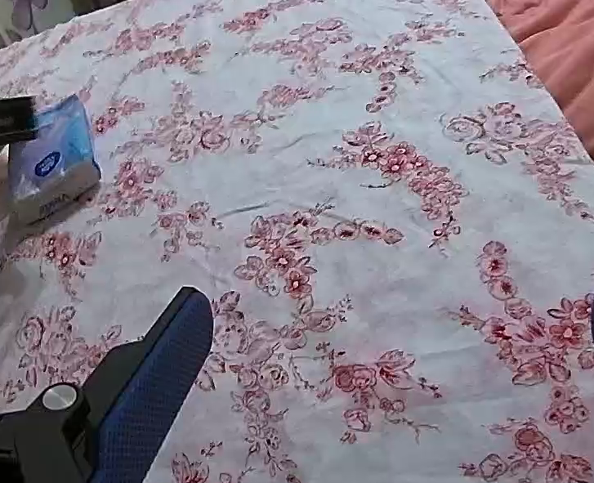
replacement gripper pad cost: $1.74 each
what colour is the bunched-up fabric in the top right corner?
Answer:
It's a salmon pink or coral colour.
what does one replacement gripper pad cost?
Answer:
One replacement gripper pad costs $1.74.
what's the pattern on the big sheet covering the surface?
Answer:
floral, flowers and leaves
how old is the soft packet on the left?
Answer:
Can't tell its age from the photo.
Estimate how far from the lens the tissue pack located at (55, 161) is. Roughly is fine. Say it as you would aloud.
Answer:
nine inches
